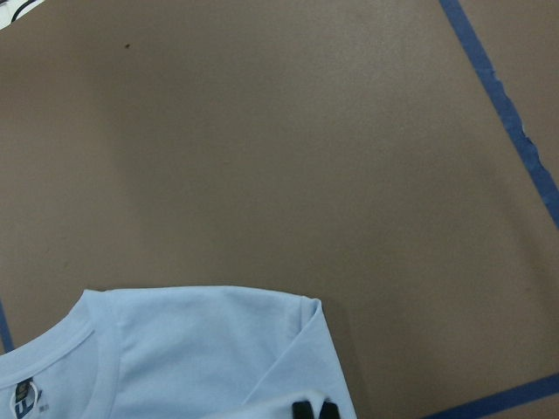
(1) Where along the depth axis is the spot at x=448, y=157, counting from the camera? I need it in inches.
Solution: 9.9 inches.
(2) Where along the depth axis is the spot at x=10, y=222, counting from the camera? I need it in inches.
Solution: 13.0 inches.
(3) Where along the depth axis is the spot at x=295, y=128, counting from the camera? I need it in inches.
Solution: 10.9 inches.
(4) Where along the depth axis is the spot at x=149, y=378, counting from the camera? I need it in inches.
Solution: 11.2 inches.
(5) Where along the depth axis is the spot at x=483, y=200, counting from the camera? I need it in inches.
Solution: 9.6 inches.
(6) Where along the depth axis is the spot at x=488, y=395, counting from the camera? I need it in inches.
Solution: 9.2 inches.
(7) Does the spot at x=370, y=76 lie beyond 20 inches of the camera?
Solution: No.
(8) Can you estimate how far the spot at x=448, y=157 is from the spot at x=370, y=76? I need it in inches.
Solution: 2.9 inches.
